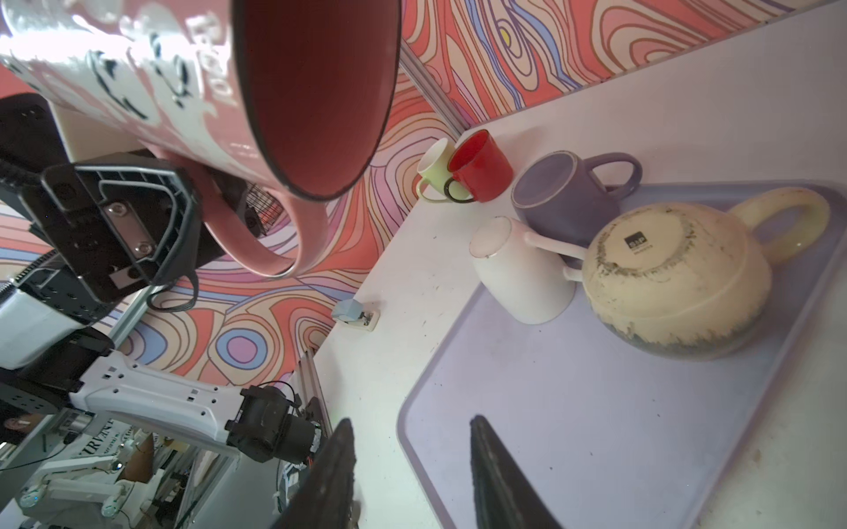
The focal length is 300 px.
(1) If the picture were mirrored horizontally, on which side of the pink mug located at column 239, row 67 would the handle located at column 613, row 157 show up, left or right?
Solution: left
(2) To crop away whatever lies beyond the handle, on the side opposite the pink mug located at column 239, row 67, which edge of the image would you trim, left or right?
Solution: right
(3) Is the gripper's horizontal pixel coordinate smaller or larger than the purple mug located at column 563, row 203's, when x is measured from the right edge of the camera image?
Solution: larger
(4) Using a heat-style depth colormap where near is light and far is dark, would the handle or the pink mug located at column 239, row 67 be the darker patch? Answer the handle or the pink mug located at column 239, row 67.
Solution: the handle
(5) Turning the image 90 degrees clockwise, in which half would the tray located at column 619, row 425 land, top or bottom?
Solution: bottom
